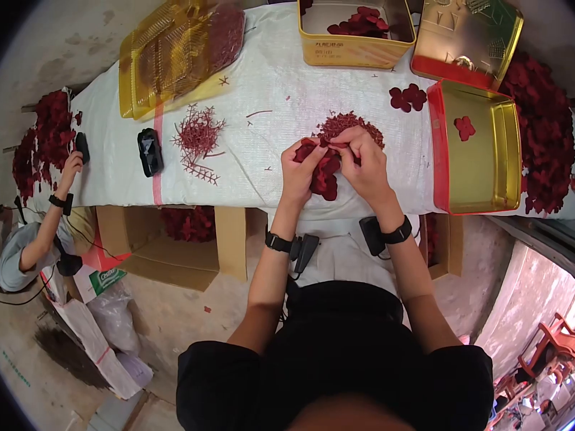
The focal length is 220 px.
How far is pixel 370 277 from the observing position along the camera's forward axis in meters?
0.415

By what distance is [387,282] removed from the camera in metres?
0.412

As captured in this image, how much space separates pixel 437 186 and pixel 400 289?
212mm

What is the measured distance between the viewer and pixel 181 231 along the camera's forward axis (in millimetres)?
958

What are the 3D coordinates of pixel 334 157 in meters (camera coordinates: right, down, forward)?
(0.071, -0.088, 0.325)

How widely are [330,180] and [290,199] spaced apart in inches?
2.83

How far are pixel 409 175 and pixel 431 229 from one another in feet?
1.798

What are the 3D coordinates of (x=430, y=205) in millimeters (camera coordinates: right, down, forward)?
(291, -22, 383)

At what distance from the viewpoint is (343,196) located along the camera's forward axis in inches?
15.89

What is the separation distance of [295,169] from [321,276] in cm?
21.2

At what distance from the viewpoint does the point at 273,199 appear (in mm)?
420

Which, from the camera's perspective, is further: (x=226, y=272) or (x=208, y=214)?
(x=208, y=214)

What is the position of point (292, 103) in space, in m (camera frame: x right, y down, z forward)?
(0.006, -0.207, 0.374)

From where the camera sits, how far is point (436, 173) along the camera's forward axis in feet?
1.156

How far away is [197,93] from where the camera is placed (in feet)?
1.280

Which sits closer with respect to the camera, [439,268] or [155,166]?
[155,166]

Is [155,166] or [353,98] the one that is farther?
[155,166]

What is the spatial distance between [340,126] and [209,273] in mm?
651

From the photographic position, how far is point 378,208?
33.4 centimetres

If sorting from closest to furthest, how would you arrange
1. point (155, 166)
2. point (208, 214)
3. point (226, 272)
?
point (155, 166)
point (226, 272)
point (208, 214)

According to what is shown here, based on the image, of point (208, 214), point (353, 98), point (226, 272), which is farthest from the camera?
point (208, 214)

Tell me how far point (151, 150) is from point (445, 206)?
24.16 inches

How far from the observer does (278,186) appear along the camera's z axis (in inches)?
16.33
